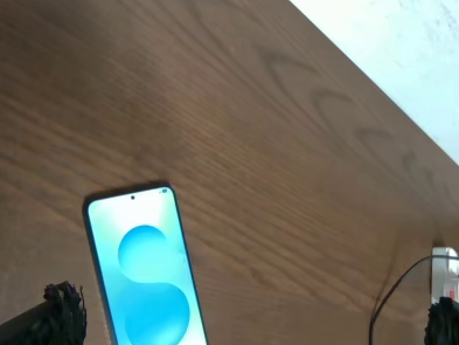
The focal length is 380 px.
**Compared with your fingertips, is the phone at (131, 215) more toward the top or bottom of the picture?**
top

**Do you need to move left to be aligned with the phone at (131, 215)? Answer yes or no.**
yes

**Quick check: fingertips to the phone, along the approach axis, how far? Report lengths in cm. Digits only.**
18

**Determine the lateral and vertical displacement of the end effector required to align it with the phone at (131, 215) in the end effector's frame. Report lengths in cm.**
10 left and 8 down

